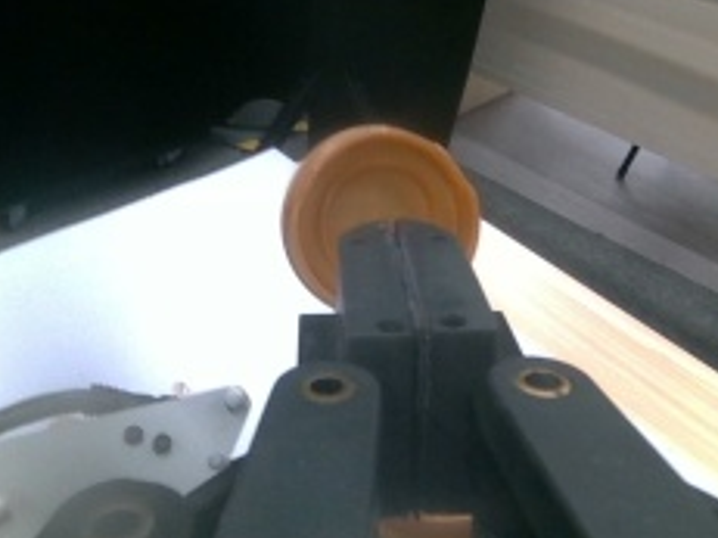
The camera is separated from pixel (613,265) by 1.6m.
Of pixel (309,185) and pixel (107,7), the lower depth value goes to pixel (309,185).
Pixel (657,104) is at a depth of 1.4m.
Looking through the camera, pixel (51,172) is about 1.3m away.
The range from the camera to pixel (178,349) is 0.4m.
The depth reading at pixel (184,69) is 1.3m.
